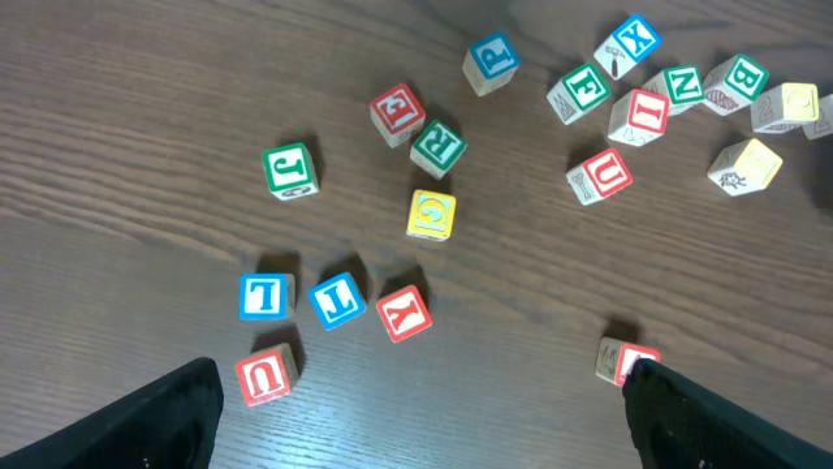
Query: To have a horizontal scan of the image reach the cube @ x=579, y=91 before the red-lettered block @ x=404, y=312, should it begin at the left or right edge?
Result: right
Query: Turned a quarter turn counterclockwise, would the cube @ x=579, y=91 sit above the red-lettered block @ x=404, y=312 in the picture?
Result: yes
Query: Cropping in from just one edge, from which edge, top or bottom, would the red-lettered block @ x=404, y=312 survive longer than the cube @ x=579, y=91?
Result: top
